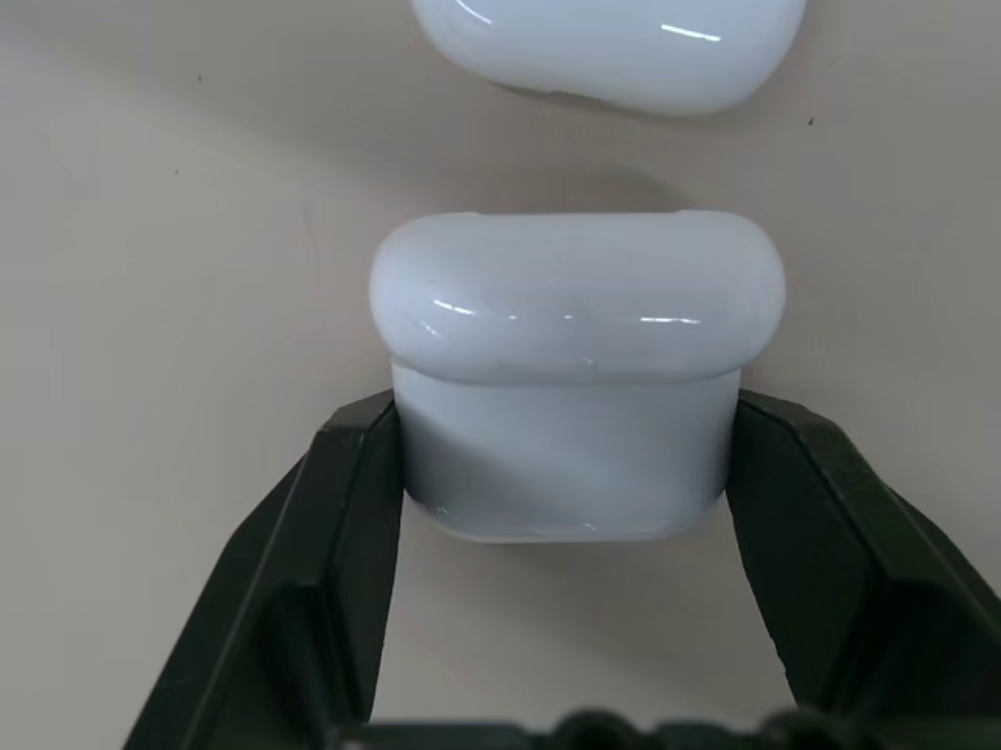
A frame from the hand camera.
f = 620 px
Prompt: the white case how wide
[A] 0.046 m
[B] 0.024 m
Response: [A] 0.046 m

